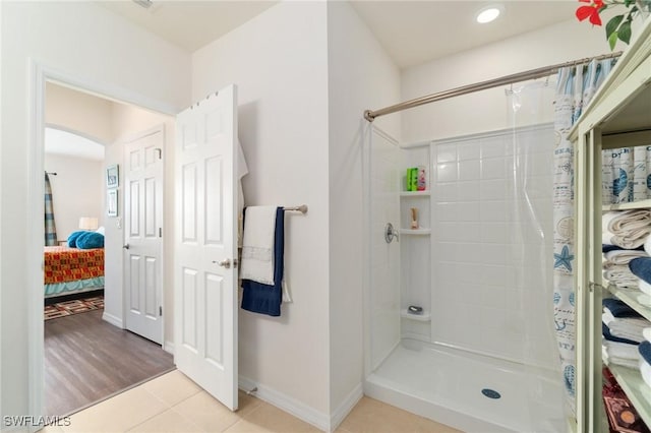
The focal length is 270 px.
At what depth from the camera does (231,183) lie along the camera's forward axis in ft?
5.58

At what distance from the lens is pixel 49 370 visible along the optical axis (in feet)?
7.22

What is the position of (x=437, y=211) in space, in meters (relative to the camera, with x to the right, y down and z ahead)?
(0.99, -0.04, 2.43)

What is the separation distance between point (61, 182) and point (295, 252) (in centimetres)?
729

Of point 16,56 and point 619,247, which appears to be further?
point 16,56

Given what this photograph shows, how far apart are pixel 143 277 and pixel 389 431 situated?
8.53ft

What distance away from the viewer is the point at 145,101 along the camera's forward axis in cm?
208

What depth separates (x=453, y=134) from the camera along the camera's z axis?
7.79ft

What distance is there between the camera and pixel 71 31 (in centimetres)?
174

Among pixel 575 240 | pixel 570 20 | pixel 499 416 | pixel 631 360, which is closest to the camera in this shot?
pixel 631 360

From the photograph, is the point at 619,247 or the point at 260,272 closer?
the point at 619,247

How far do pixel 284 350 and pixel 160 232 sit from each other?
169 cm

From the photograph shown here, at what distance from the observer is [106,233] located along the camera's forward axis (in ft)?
10.8

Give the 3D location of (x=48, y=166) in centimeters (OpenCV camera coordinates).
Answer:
(-604, -110, 598)

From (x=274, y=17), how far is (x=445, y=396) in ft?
8.83

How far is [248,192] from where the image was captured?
1.94 metres

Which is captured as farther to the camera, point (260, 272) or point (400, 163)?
point (400, 163)

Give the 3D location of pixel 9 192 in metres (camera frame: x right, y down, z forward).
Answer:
(-1.74, -0.13, 1.51)

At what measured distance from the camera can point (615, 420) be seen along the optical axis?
91 centimetres

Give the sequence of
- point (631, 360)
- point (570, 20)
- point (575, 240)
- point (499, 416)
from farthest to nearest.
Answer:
point (570, 20), point (499, 416), point (575, 240), point (631, 360)

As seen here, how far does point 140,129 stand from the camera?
9.38 ft

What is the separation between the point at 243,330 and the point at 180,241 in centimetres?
83

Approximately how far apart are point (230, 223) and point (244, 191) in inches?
13.1
